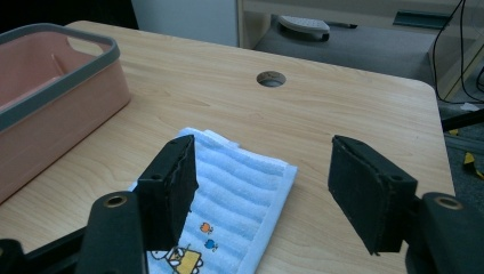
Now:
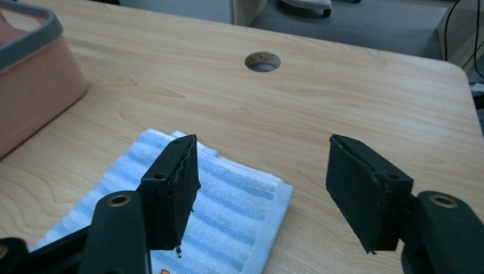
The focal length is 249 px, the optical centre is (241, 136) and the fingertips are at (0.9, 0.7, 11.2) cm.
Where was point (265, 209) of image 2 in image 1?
[277, 183]
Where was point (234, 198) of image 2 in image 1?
[253, 176]
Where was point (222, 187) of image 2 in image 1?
[244, 169]
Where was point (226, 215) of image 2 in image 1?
[248, 188]
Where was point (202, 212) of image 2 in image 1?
[230, 186]
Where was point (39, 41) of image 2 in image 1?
[104, 62]
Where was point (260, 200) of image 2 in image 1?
[273, 177]
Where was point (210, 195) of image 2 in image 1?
[236, 175]
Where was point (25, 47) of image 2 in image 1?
[96, 67]
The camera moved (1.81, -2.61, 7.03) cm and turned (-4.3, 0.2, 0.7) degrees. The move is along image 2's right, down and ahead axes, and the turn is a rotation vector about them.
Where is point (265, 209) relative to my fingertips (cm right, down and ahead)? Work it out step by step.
Match in image 1: (277, 183)
Lens distortion: small
Without the rotation = (277, 183) rotated by (4.3, -0.2, -0.7) degrees = (276, 163)
Parallax in y = 163 - 209 = -46 px
Pixels from centre = 163 - 136 = 27 px
Depth = (focal length * move down - pixels from centre * move ahead) / parallax = (249 * (-2.61) - 27 * 7.03) / (-46) = (-649.89 - 189.81) / (-46) = -839.7 / (-46) = 18.3 cm
Right of the camera = (x - centre x) * depth / focal length = (265 - 241) * 18.3 / 249 = 1.8 cm
Down from the camera = (y - centre y) * depth / focal length = (209 - 136) * 18.3 / 249 = 5.4 cm
From the fingertips = (right, down, depth) - fingertips = (1.8, 5.4, 18.3) - (0.9, 0.7, 11.2) = (0.9, 4.7, 7.1) cm
Would the fingertips close on that exact spot? no
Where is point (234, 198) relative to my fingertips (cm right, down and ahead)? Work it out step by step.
Match in image 1: (253, 176)
Lens distortion: small
Without the rotation = (253, 176) rotated by (4.3, -0.2, -0.7) degrees = (252, 157)
Parallax in y = 157 - 198 = -41 px
Pixels from centre = 157 - 136 = 21 px
Depth = (focal length * move down - pixels from centre * move ahead) / parallax = (249 * (-2.61) - 21 * 7.03) / (-41) = (-649.89 - 147.63) / (-41) = -797.52 / (-41) = 19.5 cm
Right of the camera = (x - centre x) * depth / focal length = (234 - 241) * 19.5 / 249 = -0.5 cm
Down from the camera = (y - centre y) * depth / focal length = (198 - 136) * 19.5 / 249 = 4.9 cm
From the fingertips = (right, down, depth) - fingertips = (-0.5, 4.9, 19.5) - (0.9, 0.7, 11.2) = (-1.4, 4.2, 8.3) cm
Would the fingertips close on that exact spot? no
